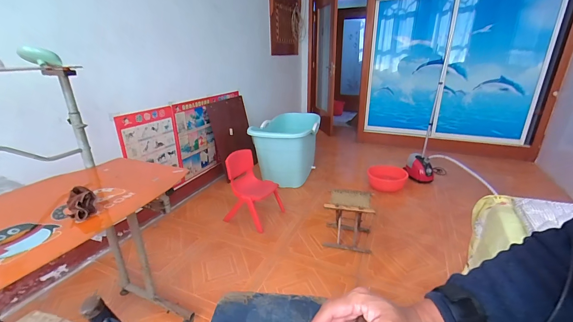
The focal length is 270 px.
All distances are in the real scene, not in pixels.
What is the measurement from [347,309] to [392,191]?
2083 mm

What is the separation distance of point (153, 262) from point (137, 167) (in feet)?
2.406

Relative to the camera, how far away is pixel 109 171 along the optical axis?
3.667 feet

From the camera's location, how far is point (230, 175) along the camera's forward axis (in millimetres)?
1858

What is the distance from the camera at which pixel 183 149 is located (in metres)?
2.146

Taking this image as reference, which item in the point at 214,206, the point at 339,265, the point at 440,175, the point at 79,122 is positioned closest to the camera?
the point at 79,122

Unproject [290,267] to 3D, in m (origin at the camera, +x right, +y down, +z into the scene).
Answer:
(0.022, 0.604, 1.535)

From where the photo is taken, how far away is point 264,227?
185.4 centimetres

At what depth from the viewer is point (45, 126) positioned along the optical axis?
4.241 ft

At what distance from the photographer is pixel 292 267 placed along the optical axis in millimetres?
1533

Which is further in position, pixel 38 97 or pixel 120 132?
pixel 120 132

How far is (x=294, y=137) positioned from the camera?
209.1 centimetres

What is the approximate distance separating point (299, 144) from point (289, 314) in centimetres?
156.4

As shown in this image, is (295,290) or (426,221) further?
(426,221)

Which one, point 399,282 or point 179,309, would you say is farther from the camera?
point 399,282

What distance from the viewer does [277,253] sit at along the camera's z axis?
64.60 inches

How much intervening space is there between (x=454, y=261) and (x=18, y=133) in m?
2.287

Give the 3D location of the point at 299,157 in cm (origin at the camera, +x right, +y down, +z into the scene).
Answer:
(11.9, -3.3, 243.9)

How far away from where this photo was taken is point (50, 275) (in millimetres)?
1417

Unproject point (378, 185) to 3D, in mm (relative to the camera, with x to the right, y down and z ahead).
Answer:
(778, 207, 2278)

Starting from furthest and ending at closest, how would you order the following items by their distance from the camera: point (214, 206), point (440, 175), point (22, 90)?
point (440, 175)
point (214, 206)
point (22, 90)

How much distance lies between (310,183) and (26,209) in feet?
6.291

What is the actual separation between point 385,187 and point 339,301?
2084 millimetres
